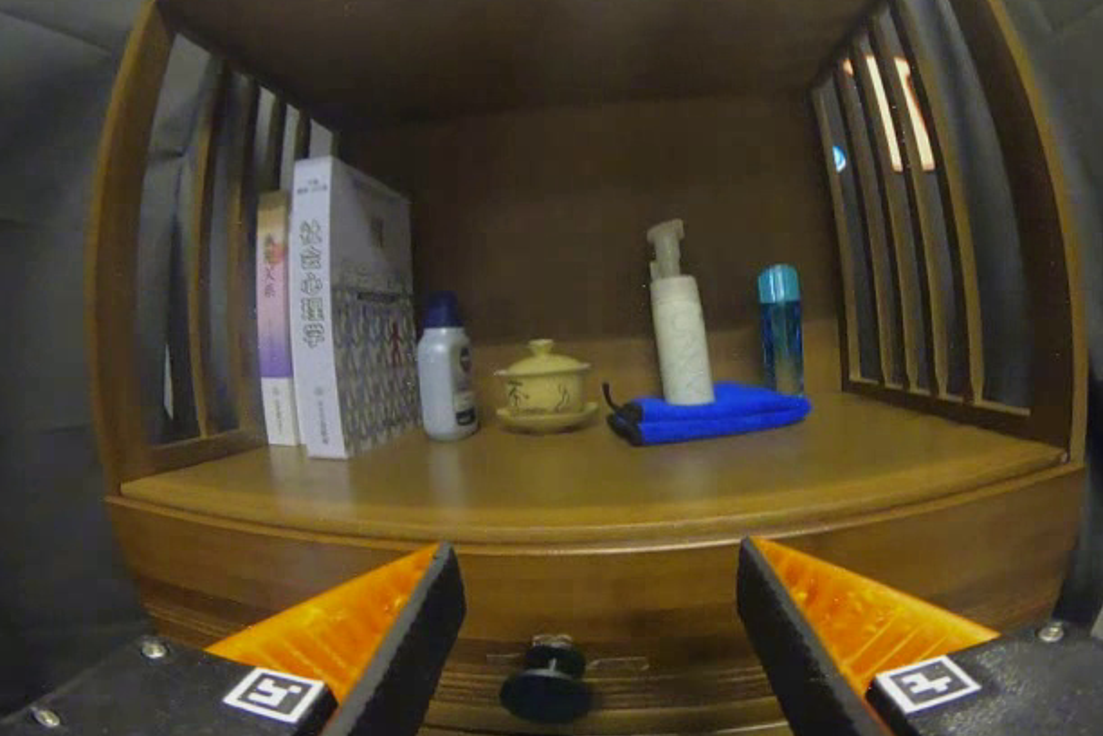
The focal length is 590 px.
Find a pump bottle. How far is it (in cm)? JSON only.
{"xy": [680, 322], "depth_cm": 52.1}
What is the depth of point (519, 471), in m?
0.361
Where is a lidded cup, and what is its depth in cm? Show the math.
Position in the image: (545, 385)
Edges: (496, 389), (594, 384)
Span in pixels = √((594 - 496)² + (389 - 384)²) = 98 px
True span ≈ 8.2 cm
Distance = focal length × true span / span in pixels = 590 × 8.2 / 98 = 49.4 cm
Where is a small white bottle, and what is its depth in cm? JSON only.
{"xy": [446, 370], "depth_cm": 46.7}
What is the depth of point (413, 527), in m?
0.255
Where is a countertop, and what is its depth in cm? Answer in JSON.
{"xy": [592, 475], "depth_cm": 34.2}
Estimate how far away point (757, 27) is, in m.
0.454
